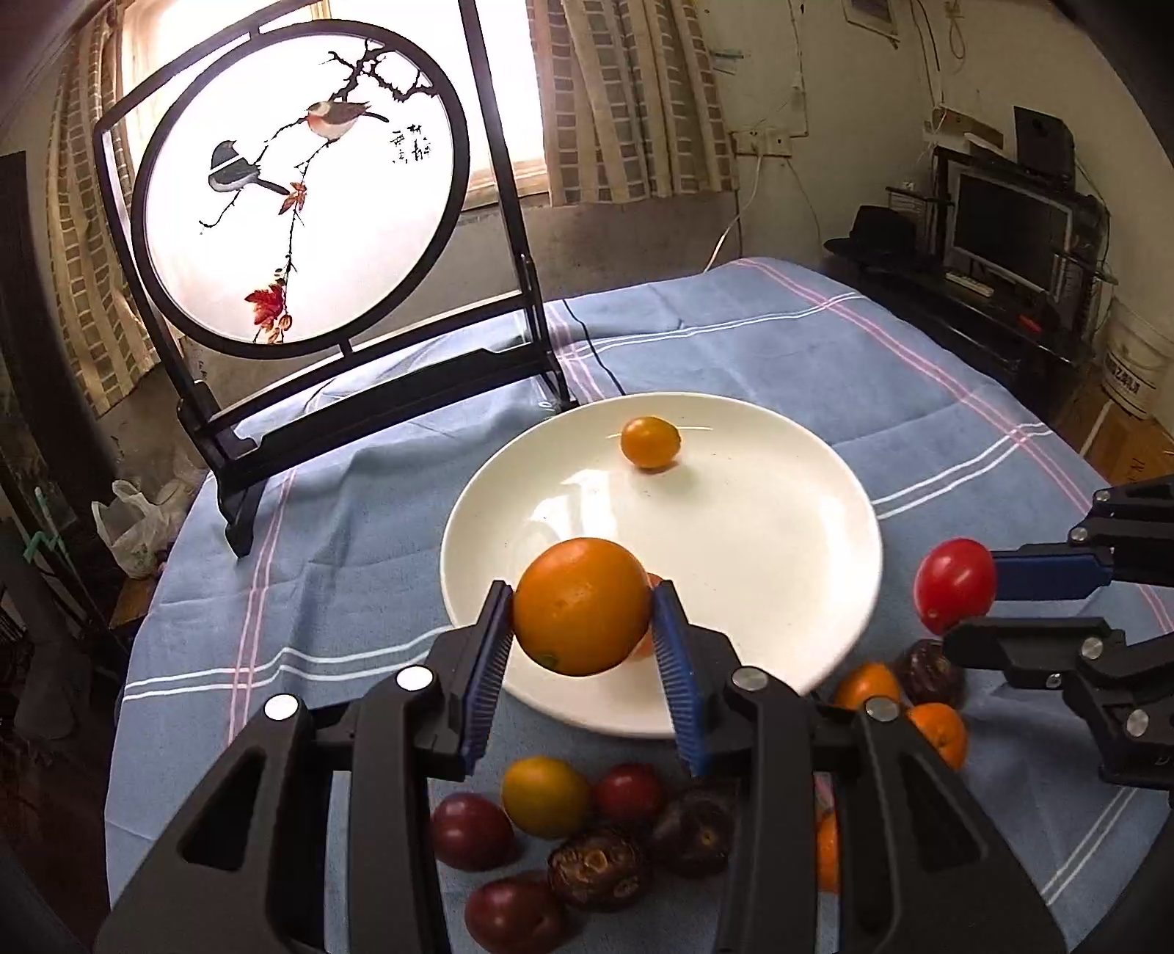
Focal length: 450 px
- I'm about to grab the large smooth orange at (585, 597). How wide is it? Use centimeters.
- 3.5 centimeters
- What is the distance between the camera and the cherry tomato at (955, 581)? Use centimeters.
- 9.0 centimeters
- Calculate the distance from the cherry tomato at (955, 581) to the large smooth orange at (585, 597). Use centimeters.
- 10.3 centimeters
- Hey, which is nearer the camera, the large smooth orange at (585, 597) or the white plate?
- the large smooth orange
